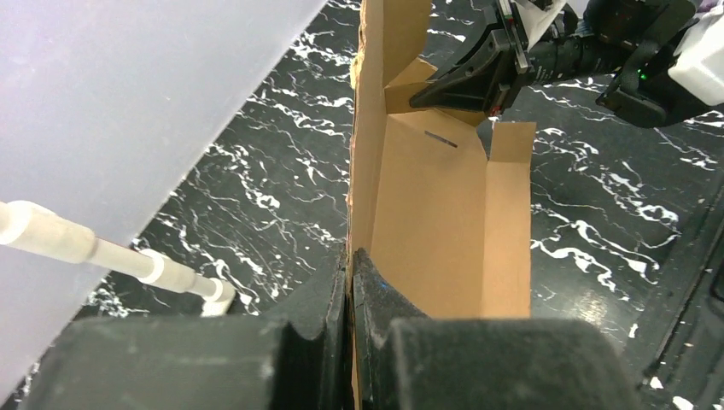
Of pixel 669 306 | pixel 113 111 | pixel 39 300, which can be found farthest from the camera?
pixel 39 300

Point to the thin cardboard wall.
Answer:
[427,213]

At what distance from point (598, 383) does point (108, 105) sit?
25.29 inches

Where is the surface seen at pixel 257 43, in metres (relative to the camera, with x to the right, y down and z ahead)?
(-0.182, -0.307, 0.681)

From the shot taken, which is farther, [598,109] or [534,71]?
[598,109]

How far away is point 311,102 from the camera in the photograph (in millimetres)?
673

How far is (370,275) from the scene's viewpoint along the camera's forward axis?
10.8 centimetres

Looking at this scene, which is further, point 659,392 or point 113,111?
point 113,111

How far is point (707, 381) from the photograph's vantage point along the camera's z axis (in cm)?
40.5

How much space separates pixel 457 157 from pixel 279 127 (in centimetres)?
33.8

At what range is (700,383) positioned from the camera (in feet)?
1.33

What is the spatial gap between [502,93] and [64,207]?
0.61 metres

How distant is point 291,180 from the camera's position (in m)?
0.62

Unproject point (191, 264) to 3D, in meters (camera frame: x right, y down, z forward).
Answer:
(-0.271, 0.092, 0.609)

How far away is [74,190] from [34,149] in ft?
0.27

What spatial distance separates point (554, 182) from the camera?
20.44 inches

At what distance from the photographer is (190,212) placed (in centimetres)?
64.7

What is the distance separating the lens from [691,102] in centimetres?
31.9
